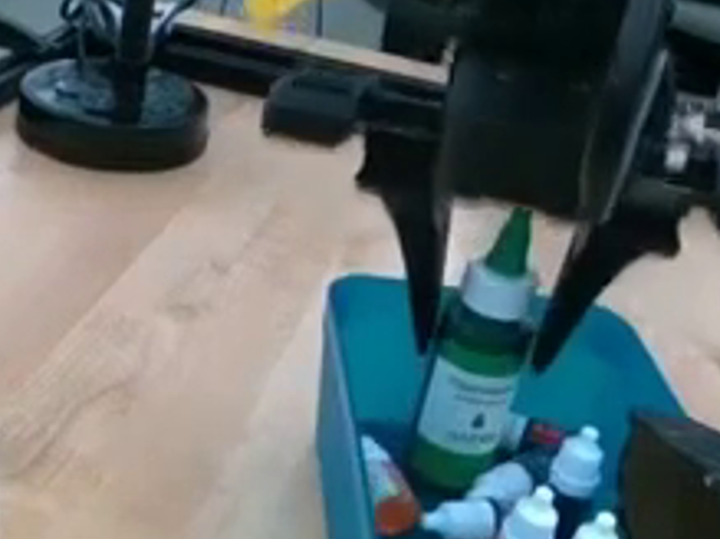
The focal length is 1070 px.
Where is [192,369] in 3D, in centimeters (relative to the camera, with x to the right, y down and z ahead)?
(-7.8, 4.6, 48.0)

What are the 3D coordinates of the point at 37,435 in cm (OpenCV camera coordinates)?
(-13.1, 6.7, 41.8)

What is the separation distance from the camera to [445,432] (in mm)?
410

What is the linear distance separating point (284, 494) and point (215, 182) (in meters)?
0.287

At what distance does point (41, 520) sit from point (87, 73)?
15.74 inches

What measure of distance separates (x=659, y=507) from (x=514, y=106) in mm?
207

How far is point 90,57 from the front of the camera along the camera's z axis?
2.445 feet

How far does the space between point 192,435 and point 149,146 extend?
0.266m

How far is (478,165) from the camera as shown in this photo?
30.7 centimetres

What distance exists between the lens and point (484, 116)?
300mm

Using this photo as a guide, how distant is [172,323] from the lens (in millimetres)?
510

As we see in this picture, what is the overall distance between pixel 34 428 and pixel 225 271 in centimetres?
16.9

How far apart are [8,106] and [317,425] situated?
1.237 feet

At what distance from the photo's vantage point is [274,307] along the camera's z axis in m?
0.542

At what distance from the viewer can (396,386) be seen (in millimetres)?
450

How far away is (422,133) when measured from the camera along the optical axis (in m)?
0.372

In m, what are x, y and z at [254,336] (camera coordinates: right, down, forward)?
(-0.053, 0.033, 0.516)

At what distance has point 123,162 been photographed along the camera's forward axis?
649 mm
